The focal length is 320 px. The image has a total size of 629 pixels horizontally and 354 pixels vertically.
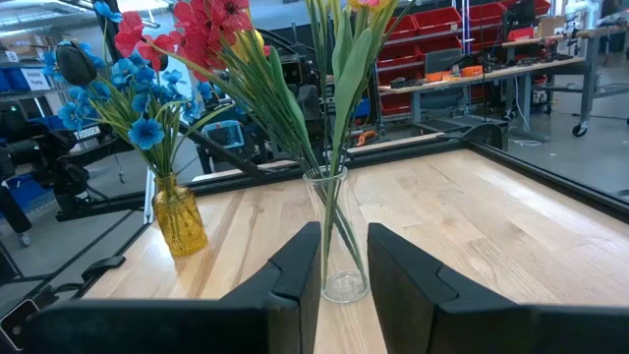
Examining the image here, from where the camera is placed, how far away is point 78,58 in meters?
0.352

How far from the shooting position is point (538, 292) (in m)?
0.313

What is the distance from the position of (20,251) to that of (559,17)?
17.404ft

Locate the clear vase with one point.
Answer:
[334,236]

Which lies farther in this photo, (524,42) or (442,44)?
(442,44)

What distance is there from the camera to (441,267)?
2.86 inches

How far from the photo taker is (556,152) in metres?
2.624

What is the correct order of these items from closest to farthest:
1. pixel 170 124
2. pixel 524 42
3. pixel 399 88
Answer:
1. pixel 170 124
2. pixel 399 88
3. pixel 524 42

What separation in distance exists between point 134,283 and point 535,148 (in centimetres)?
324.2

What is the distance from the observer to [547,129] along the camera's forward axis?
3.186m

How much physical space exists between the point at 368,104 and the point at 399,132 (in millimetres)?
645

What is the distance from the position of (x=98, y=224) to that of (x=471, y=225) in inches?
132.77

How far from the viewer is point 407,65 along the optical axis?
394.4 cm

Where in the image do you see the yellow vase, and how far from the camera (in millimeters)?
(179, 216), 485 millimeters

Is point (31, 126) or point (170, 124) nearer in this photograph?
point (170, 124)

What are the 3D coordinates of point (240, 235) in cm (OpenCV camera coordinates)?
(-12.9, 9.6, 53.4)

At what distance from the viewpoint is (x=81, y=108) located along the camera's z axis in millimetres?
368

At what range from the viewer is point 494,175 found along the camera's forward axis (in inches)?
22.99

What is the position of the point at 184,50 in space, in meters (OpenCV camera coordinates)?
(-0.114, -0.110, 0.271)
